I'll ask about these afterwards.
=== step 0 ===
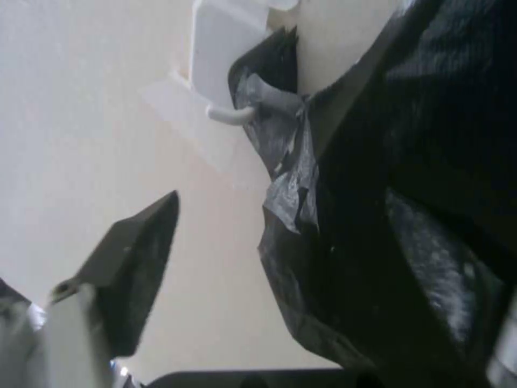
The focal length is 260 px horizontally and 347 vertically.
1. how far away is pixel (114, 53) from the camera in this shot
The camera is 21.3 centimeters from pixel (114, 53).
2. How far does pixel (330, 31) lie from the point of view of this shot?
Roughly 14.2 centimeters.
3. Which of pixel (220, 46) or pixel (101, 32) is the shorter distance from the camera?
Should be pixel (220, 46).
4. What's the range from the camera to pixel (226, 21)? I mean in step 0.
Depth: 14.8 centimeters.
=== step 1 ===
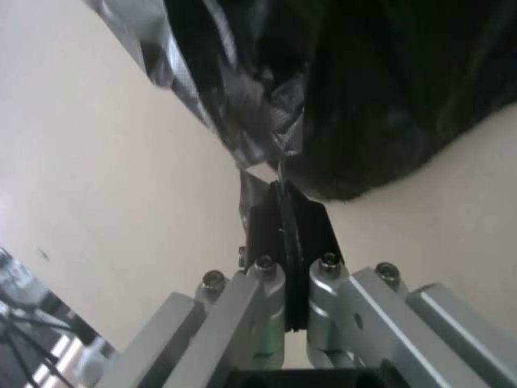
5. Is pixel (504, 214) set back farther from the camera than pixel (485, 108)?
Yes.
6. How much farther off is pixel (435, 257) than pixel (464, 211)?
Close to 5.2 centimeters.
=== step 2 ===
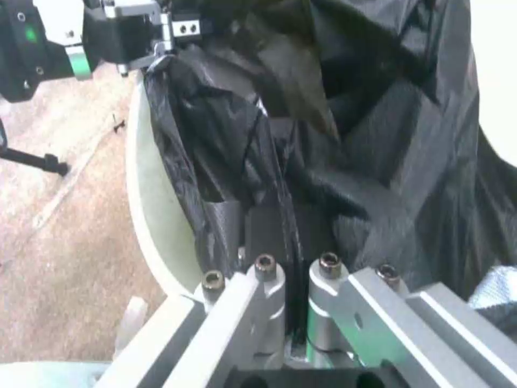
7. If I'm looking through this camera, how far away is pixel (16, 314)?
It's about 63.1 centimeters away.
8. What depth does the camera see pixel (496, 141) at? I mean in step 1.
Approximately 27.5 centimeters.
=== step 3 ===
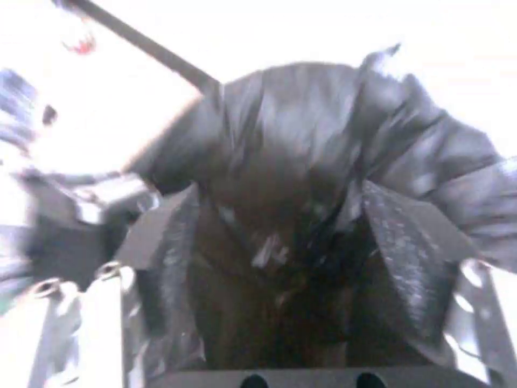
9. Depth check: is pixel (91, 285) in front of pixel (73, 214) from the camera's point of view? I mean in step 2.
Yes.
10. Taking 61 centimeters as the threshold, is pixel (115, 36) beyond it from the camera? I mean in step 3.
Yes.
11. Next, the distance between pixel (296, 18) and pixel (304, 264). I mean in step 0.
About 10.1 centimeters.
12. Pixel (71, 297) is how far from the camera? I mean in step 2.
It's 60.9 centimeters away.
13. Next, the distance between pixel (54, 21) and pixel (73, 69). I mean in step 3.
I'd say 11.2 centimeters.
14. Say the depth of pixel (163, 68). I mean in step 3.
71.3 centimeters, roughly.
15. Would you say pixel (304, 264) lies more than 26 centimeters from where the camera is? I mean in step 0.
No.
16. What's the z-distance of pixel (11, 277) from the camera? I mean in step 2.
About 67.6 centimeters.
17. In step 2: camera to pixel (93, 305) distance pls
58.6 centimeters from the camera.
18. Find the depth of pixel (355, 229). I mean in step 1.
The camera is 40.5 centimeters from pixel (355, 229).
